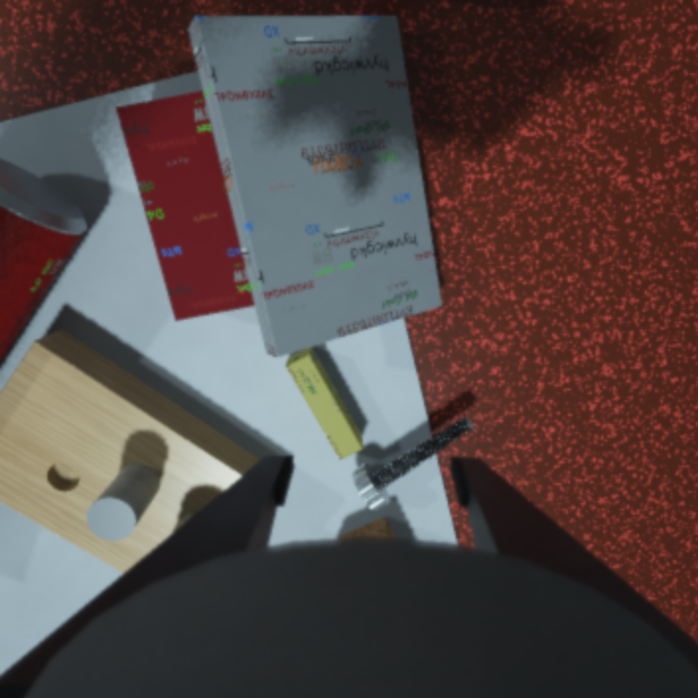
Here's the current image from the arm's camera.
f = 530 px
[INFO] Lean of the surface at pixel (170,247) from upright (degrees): 90°
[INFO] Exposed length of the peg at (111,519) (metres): 0.032 meters
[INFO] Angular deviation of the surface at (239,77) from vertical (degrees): 63°
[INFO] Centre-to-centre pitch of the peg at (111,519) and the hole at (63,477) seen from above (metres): 0.036 meters
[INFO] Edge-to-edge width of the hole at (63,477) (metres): 0.016 meters
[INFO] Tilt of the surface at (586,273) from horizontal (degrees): 0°
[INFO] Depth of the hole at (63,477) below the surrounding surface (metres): 0.006 meters
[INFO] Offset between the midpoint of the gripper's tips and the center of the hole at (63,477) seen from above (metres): 0.159 meters
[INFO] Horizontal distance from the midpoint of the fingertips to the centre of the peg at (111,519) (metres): 0.129 meters
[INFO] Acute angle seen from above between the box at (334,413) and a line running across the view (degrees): 62°
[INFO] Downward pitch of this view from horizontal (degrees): 75°
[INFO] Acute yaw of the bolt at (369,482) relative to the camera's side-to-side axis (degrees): 35°
